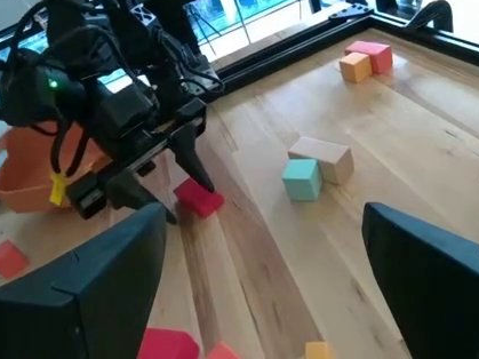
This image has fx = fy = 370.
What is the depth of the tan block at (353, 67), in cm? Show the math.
Actual span ≈ 4.1 cm
Opposite edges: (341, 70), (371, 64)
Span in the image = sqrt((371 - 341)^2 + (70 - 64)^2) = 31 px
Distance from the camera = focal length * actual span / span in the image = 370 * 4.1 / 31 = 48.9 cm
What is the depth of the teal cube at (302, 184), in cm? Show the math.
Actual span ≈ 4.1 cm
Opposite edges: (302, 159), (302, 200)
Span in the image = 200 - 159 = 41 px
Distance from the camera = focal length * actual span / span in the image = 370 * 4.1 / 41 = 37.0 cm
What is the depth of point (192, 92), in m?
0.626
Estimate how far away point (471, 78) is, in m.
0.438
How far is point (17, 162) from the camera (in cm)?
56.5
